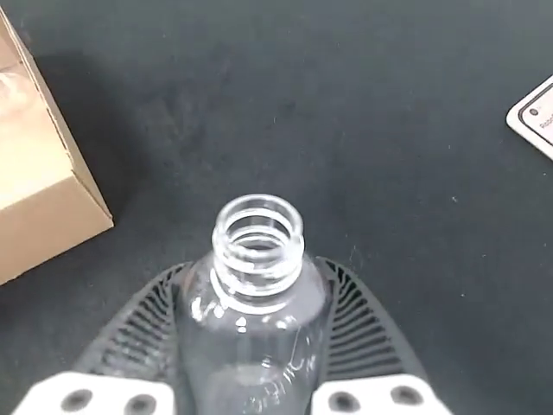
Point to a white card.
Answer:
(537,118)

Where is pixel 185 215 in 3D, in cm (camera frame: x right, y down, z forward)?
(-4.7, 0.7, 21.3)

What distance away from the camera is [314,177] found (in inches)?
8.70

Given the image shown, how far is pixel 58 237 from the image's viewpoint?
19.8 cm

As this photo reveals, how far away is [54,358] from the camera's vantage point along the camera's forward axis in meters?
0.185

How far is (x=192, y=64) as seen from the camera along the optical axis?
25.9 centimetres

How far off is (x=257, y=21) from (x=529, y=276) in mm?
232

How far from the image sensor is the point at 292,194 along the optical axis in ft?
0.712

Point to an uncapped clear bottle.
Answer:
[257, 246]

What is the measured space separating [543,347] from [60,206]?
0.236m

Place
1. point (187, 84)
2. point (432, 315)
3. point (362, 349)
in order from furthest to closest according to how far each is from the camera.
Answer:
point (187, 84) > point (432, 315) > point (362, 349)

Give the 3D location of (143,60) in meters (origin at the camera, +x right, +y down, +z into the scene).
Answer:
(-0.086, -0.095, 0.264)

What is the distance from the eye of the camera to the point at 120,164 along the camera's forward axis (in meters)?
0.229

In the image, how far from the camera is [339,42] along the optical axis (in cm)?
26.7

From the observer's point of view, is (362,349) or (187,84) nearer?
(362,349)

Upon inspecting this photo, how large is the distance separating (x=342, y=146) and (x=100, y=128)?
147 mm

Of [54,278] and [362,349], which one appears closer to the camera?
[362,349]

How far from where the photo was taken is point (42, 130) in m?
0.228

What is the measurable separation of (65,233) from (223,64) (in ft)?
0.465
